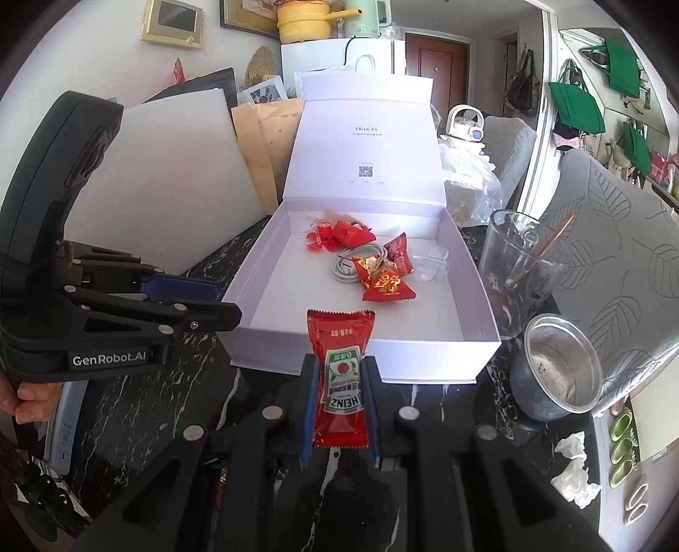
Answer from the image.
[request] Distance of the spot at pixel [118, 347] from camera < 3.7 centimetres? Reply YES or NO.
[reply] NO
[request] Distance of the spot at pixel [445, 91] from camera < 200 centimetres? Reply YES or NO.
[reply] NO
[request] Distance of the spot at pixel [471, 440] from camera < 4 centimetres? Reply YES or NO.
[reply] NO
[request] Distance of the spot at pixel [465, 333] from camera < 10 centimetres? Reply YES or NO.
[reply] NO
[request] Distance of the spot at pixel [328, 215] from camera < 20 centimetres? Reply YES or NO.
[reply] NO
[request] Distance of the spot at pixel [534, 337] from camera < 9.1 centimetres? Reply YES or NO.
[reply] NO
